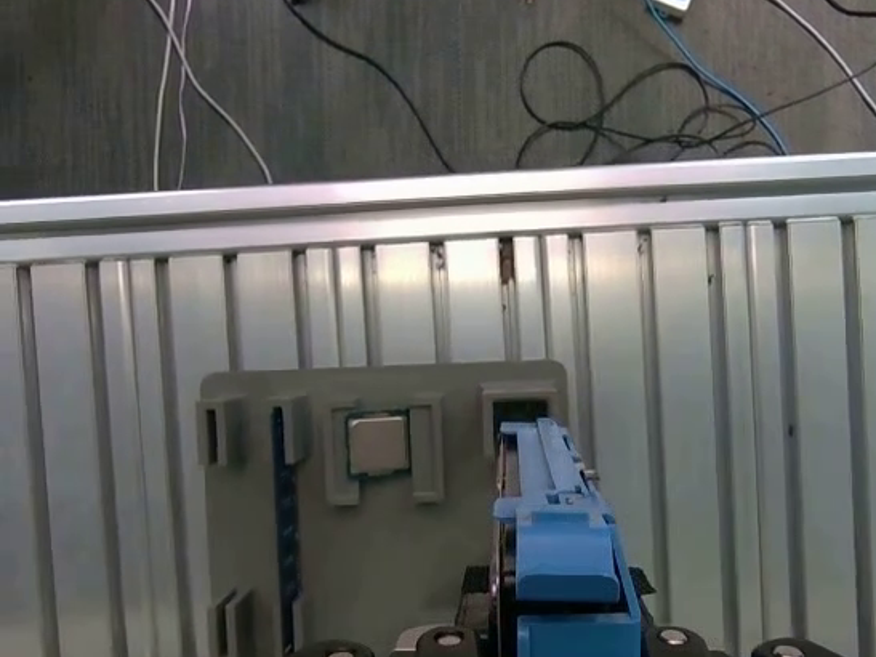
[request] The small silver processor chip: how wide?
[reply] 0.033m
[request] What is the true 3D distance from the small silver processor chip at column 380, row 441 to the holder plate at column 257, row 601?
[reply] 0.118m
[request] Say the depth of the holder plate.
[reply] 0.359m
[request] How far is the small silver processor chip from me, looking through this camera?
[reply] 0.351m
